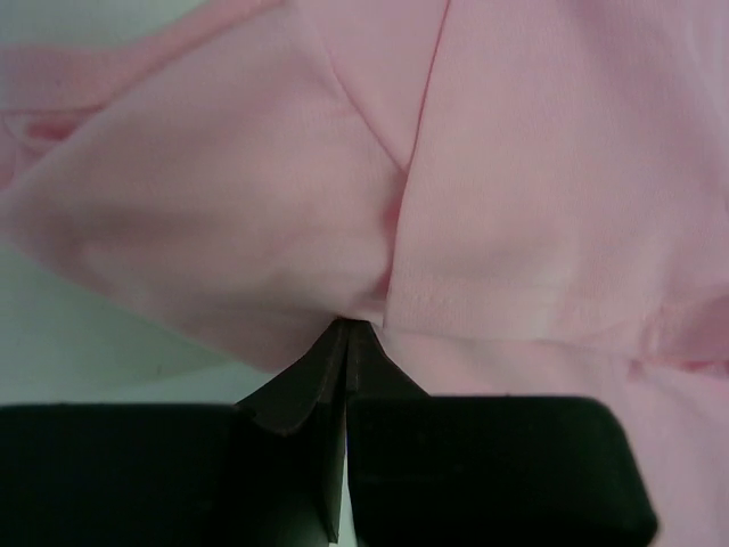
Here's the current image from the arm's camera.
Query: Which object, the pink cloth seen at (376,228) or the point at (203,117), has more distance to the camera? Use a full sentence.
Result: Of the pink cloth seen at (376,228) and the point at (203,117), the more remote from the camera is the pink cloth seen at (376,228).
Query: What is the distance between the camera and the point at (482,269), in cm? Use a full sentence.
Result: Along the camera's viewing axis, the point at (482,269) is 15.8 cm out.
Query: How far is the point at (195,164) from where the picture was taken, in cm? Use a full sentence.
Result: The distance between the lens and the point at (195,164) is 12.1 cm.
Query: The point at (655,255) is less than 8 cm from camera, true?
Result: Nope.
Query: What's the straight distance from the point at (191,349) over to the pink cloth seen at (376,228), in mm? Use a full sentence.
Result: Measured in 3D, the distance from the point at (191,349) to the pink cloth seen at (376,228) is 70 mm.
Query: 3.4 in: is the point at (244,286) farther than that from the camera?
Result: Yep.
